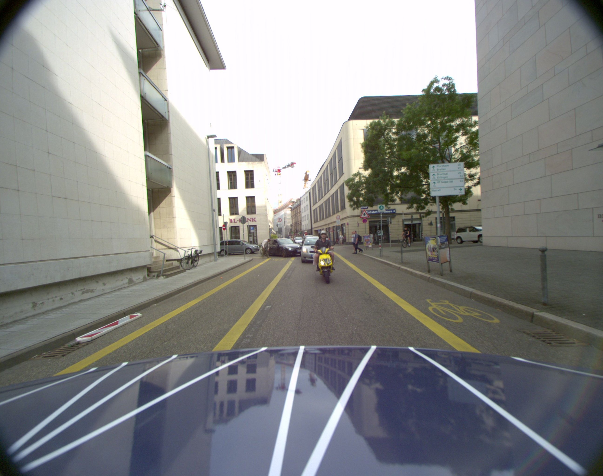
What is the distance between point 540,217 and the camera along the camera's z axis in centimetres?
1003

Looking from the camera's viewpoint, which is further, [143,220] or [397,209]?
[397,209]

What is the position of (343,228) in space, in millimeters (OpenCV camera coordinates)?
(6991, -2037, 36304)

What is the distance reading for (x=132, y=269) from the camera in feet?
24.1

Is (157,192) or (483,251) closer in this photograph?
(157,192)

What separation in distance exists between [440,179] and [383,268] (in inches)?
191

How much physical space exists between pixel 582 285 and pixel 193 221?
48.5ft

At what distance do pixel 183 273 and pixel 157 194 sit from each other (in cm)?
399

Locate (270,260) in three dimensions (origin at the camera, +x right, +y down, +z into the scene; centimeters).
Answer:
(-235, 148, 1567)

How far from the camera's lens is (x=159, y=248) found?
10174 mm

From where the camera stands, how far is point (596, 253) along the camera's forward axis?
815cm

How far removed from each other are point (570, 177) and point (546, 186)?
950 millimetres

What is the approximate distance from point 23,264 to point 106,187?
2.97 m

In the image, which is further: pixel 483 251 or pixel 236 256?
pixel 236 256

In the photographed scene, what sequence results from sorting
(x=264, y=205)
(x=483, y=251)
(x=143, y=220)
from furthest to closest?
(x=264, y=205) → (x=483, y=251) → (x=143, y=220)

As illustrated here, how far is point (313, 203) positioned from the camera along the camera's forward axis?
66.8 metres

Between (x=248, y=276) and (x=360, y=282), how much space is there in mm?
5156

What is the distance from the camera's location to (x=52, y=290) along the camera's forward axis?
5.01 meters

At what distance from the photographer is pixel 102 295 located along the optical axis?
630 centimetres

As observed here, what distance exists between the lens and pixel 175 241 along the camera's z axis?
34.4 ft

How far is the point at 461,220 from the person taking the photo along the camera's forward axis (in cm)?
3106

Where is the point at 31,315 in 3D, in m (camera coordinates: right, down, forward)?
(-5.88, 1.62, 4.58)

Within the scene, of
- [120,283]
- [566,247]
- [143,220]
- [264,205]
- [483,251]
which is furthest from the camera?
[264,205]
